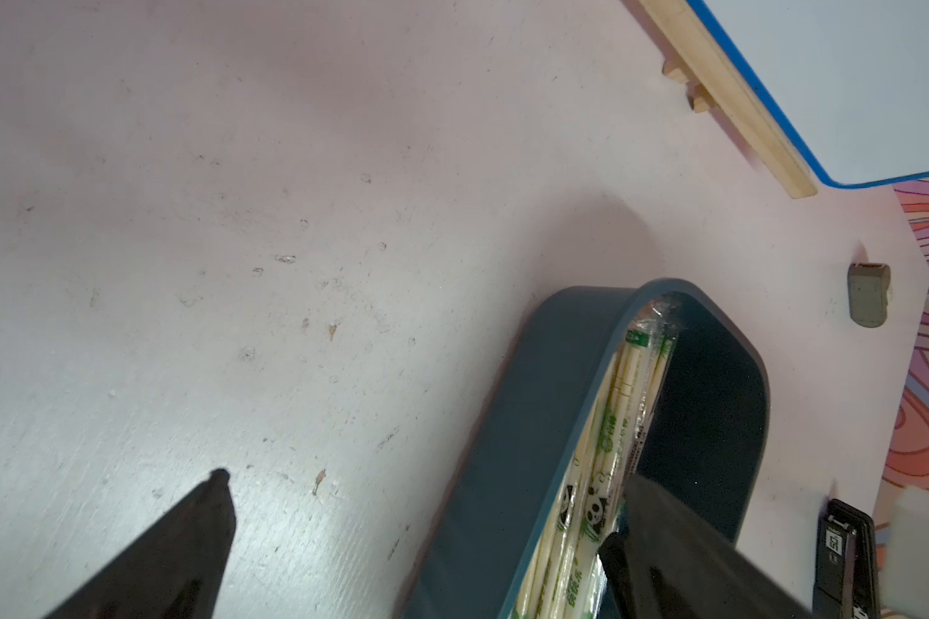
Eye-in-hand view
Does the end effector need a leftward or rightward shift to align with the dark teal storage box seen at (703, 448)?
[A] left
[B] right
[B] right
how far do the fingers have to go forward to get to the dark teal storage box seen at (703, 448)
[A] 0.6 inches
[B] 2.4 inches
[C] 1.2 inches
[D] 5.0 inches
[D] 5.0 inches
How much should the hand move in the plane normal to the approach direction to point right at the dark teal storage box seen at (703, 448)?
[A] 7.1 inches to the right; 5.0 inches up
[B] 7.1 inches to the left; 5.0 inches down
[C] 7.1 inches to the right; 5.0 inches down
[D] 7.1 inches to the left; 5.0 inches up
[C] 7.1 inches to the right; 5.0 inches down
